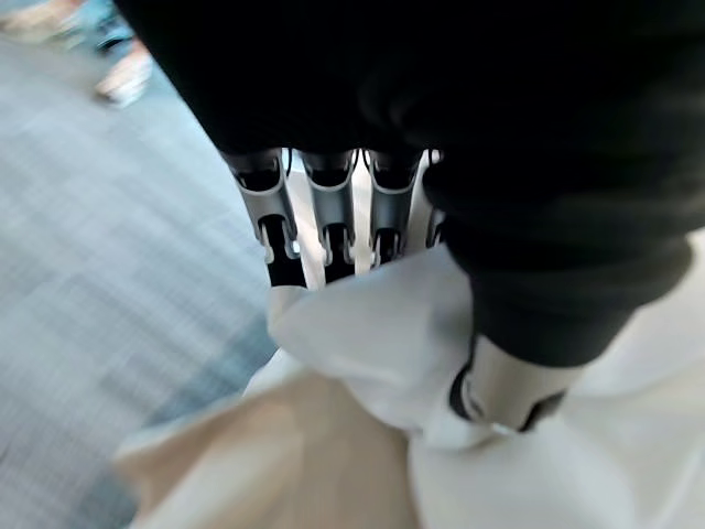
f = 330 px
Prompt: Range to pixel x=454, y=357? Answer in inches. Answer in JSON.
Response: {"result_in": 4.0}

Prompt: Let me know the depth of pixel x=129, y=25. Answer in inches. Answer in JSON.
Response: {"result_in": 2.6}

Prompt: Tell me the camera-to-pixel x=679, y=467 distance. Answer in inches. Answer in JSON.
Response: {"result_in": 4.7}

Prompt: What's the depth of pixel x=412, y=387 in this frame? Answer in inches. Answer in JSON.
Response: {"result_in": 4.1}

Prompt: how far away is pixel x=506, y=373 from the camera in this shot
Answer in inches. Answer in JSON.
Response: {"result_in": 3.1}

